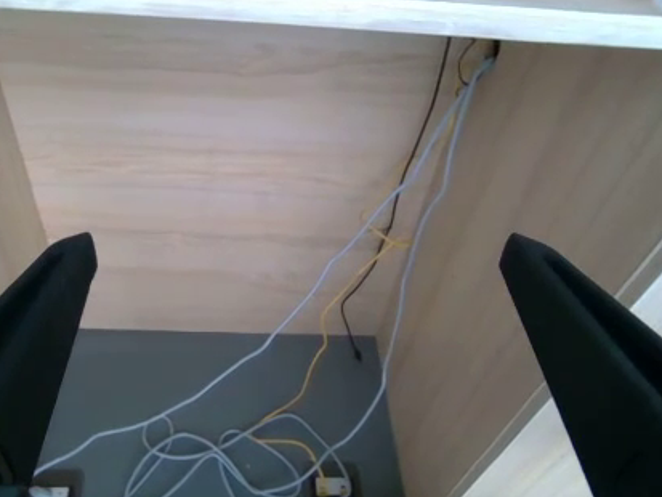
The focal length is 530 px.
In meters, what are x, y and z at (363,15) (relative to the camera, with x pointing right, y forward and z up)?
(0.016, 0.299, 0.124)

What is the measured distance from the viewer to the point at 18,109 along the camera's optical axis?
0.836m

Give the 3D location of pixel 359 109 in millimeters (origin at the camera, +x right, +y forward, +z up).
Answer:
(45, 915, 226)

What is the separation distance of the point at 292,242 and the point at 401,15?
0.814 m

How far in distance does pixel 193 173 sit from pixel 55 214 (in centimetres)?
28.6

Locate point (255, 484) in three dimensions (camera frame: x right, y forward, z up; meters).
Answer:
(-0.149, 1.044, -0.470)

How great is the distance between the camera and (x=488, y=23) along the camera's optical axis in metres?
0.311

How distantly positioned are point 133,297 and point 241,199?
1.203 ft

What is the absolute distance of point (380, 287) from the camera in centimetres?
120.3

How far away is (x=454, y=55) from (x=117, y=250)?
0.713m

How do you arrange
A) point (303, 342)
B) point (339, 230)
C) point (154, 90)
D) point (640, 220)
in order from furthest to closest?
point (303, 342), point (339, 230), point (154, 90), point (640, 220)

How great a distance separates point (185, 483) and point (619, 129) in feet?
3.032

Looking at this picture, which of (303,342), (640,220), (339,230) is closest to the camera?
(640,220)

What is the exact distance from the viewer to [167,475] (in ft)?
3.361

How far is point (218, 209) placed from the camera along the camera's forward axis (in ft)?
3.355

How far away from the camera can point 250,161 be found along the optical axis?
0.960 m

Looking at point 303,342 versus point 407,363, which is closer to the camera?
point 407,363

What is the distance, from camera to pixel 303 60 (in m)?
0.848

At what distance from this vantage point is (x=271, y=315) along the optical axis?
1247mm

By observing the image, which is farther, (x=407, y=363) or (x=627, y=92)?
(x=407, y=363)

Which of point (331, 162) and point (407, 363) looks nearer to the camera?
point (331, 162)

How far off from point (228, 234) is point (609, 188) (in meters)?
0.683

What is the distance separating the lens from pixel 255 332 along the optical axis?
50.48 inches
